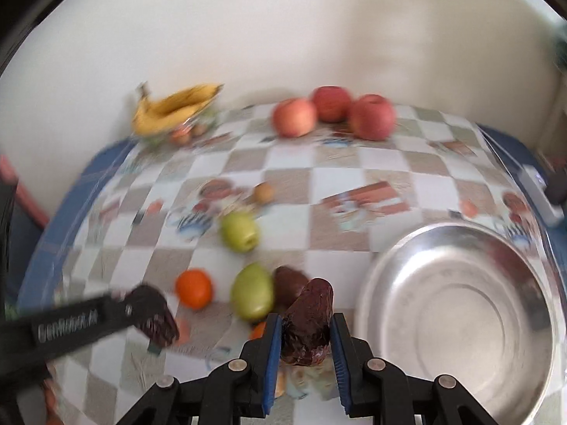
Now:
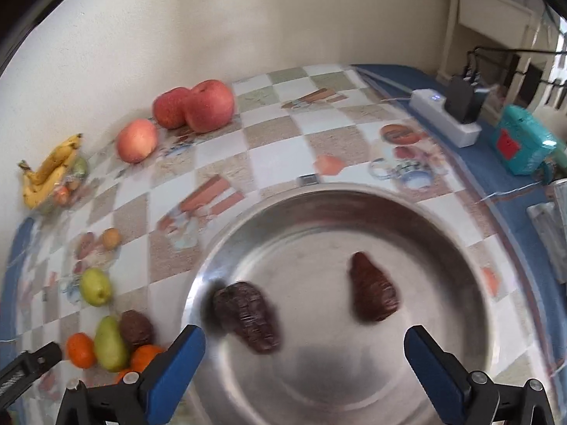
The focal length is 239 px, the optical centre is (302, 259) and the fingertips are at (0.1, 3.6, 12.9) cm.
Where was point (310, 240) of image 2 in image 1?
[455, 261]
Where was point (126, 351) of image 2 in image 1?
[272, 303]
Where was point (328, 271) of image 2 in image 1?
[462, 288]
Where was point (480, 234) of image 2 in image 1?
[551, 294]
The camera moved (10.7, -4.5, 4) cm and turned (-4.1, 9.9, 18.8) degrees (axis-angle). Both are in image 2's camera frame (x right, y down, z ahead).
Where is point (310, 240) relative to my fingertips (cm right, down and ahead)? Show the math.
In image 1: (455, 261)
Lens distortion: too large to triangulate
Depth by eye ~ 19.7 cm
Right of the camera = (x - centre x) * depth / focal length = (310 - 302) * 19.7 / 239 = 0.7 cm
Down from the camera = (y - centre y) * depth / focal length = (240 - 259) * 19.7 / 239 = -1.6 cm
From the fingertips = (right, down, depth) - fingertips = (0.7, -1.6, 19.7) - (0.1, 3.6, 12.9) = (0.6, -5.2, 6.8) cm
Would closing now pinch that exact spot? no
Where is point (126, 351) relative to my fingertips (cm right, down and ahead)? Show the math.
In image 1: (272, 303)
Lens distortion: too large to triangulate
Depth by eye ~ 15.4 cm
Right of the camera ~ -15.3 cm
Down from the camera ~ 8.0 cm
From the fingertips = (right, down, depth) - fingertips = (-15.3, 8.0, 15.4) - (0.1, 3.6, 12.9) = (-15.4, 4.4, 2.5) cm
Would closing now pinch that exact spot? no
